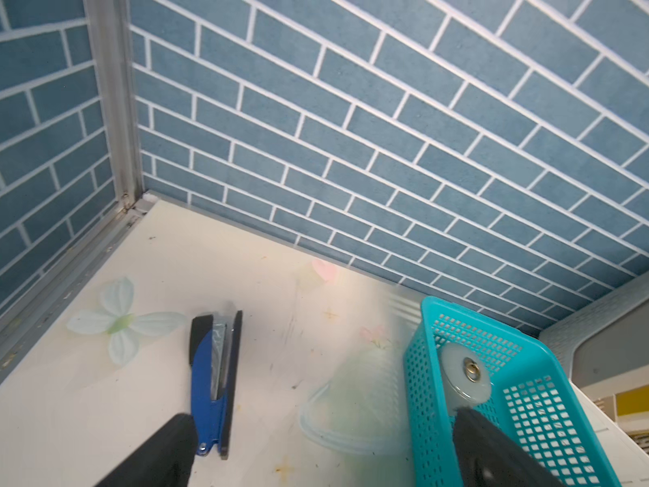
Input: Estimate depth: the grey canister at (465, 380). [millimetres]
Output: 349 millimetres
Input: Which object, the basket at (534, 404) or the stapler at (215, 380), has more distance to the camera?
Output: the basket
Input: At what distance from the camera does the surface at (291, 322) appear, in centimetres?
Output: 42.0 centimetres
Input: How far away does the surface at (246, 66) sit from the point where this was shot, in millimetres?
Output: 387 millimetres
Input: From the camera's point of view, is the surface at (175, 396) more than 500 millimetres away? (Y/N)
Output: N
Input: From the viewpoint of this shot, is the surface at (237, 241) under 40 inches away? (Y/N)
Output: Y
